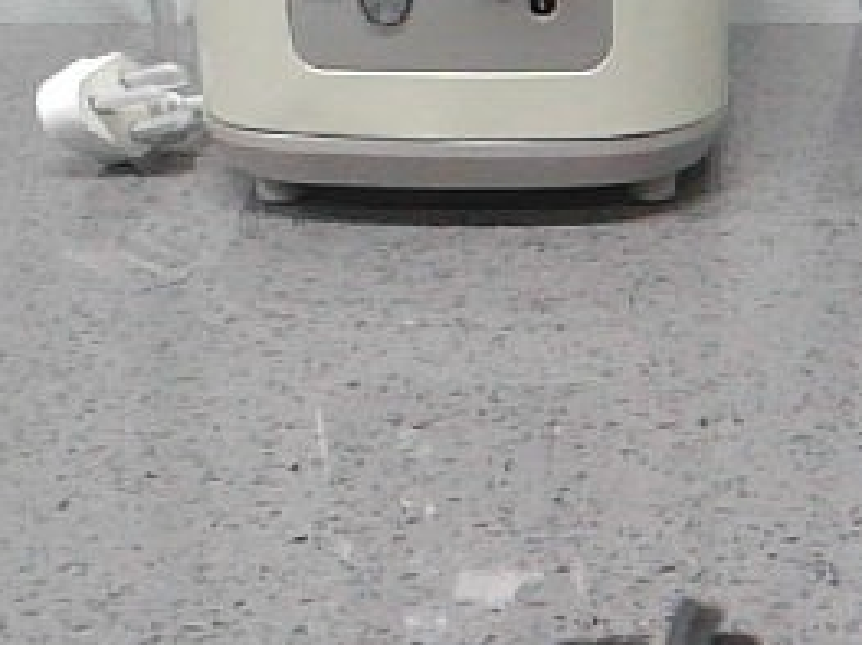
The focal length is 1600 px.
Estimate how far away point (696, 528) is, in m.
0.300
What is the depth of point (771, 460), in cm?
32.5
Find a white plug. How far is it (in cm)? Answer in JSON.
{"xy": [122, 103], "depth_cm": 47.9}
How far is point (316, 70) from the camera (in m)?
0.426
